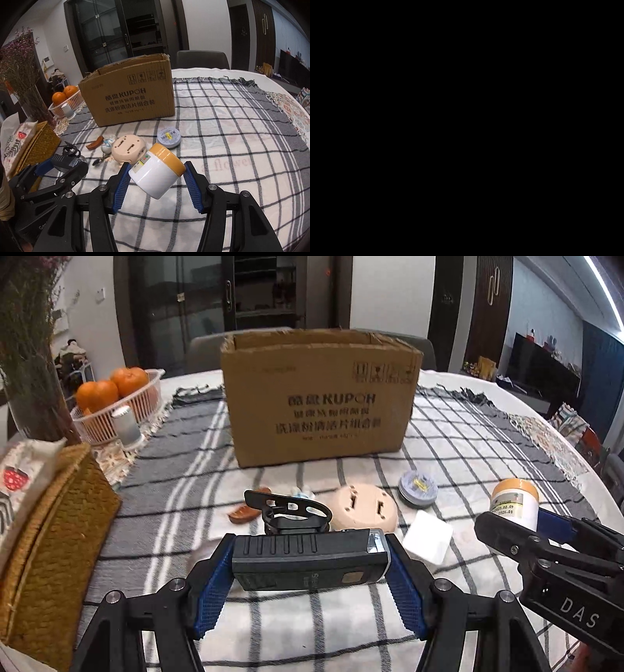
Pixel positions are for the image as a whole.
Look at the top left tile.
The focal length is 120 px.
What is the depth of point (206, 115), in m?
0.30
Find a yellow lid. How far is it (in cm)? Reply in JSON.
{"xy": [167, 158], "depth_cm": 9.3}
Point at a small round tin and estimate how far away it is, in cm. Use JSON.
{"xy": [169, 138], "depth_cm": 24.2}
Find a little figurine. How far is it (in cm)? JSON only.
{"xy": [107, 146], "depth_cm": 24.8}
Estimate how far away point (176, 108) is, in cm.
34.4
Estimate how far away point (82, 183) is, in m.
0.21
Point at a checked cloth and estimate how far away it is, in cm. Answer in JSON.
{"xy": [223, 155], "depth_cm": 21.1}
